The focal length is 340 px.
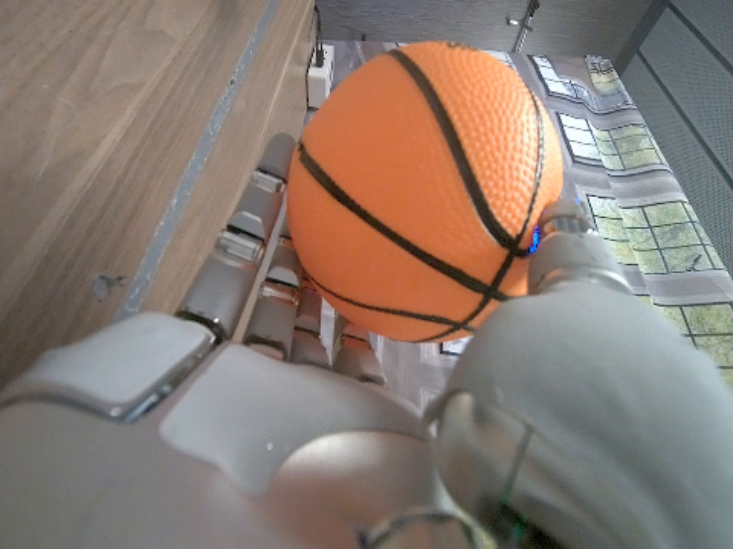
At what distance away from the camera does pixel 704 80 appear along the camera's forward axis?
1534 millimetres

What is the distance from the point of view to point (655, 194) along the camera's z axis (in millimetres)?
778

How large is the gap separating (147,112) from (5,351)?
0.159 m

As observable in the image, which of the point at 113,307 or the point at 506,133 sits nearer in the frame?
the point at 506,133

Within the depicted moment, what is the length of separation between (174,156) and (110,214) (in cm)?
8.4

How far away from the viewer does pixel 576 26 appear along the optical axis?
1825 mm

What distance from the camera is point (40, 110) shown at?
153 millimetres

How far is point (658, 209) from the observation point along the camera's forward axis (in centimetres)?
75.6

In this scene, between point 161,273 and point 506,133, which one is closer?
point 506,133

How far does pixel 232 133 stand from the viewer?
378 millimetres

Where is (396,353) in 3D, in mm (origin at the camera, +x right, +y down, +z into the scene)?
(44, 111, 512)

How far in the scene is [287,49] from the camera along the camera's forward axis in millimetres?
583

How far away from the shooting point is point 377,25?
1.813 m

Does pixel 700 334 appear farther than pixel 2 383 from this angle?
Yes

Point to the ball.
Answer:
[423,192]

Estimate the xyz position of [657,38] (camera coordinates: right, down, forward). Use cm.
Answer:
(144.3, -108.2, 178.9)

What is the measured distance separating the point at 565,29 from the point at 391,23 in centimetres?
89.7

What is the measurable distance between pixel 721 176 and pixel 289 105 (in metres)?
1.708
